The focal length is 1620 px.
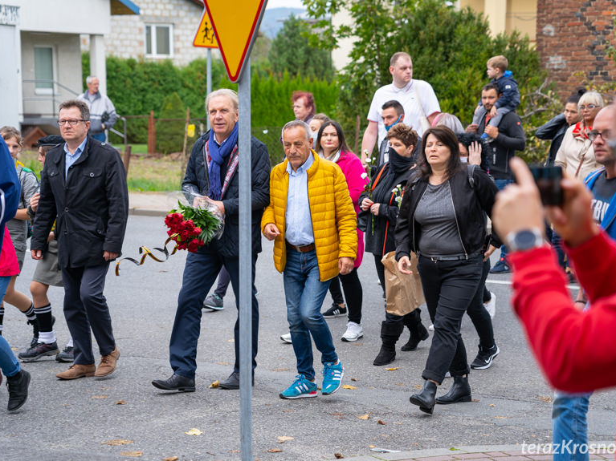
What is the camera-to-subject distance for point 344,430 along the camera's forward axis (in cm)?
1030

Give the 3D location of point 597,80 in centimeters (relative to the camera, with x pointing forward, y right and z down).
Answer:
(3644, 650, -338)

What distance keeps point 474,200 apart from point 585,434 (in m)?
3.57

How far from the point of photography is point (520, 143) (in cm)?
1949

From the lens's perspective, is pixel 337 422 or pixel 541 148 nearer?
pixel 337 422

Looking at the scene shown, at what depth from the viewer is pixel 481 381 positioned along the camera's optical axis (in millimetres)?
12682

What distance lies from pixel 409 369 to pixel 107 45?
67352mm

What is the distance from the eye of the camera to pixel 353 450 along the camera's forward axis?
31.6 feet

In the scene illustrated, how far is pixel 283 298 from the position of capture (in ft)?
60.2

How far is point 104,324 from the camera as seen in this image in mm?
12470

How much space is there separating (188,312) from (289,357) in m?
2.21

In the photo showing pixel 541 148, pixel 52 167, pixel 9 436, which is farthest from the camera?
pixel 541 148

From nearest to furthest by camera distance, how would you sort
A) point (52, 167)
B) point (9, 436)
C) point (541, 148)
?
point (9, 436) < point (52, 167) < point (541, 148)

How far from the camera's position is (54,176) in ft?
40.7

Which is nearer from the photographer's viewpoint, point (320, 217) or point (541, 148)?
point (320, 217)

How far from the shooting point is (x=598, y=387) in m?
3.52

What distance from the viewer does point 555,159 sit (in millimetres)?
17837

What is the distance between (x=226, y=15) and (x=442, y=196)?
3.75m

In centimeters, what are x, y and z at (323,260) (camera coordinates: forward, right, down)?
(1151, 11, 22)

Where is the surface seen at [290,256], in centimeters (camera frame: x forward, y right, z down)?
(1179, -13, 19)

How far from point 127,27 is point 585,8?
45.9 m

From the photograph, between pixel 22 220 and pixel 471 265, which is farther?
pixel 22 220

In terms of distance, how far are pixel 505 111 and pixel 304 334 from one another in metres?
8.64
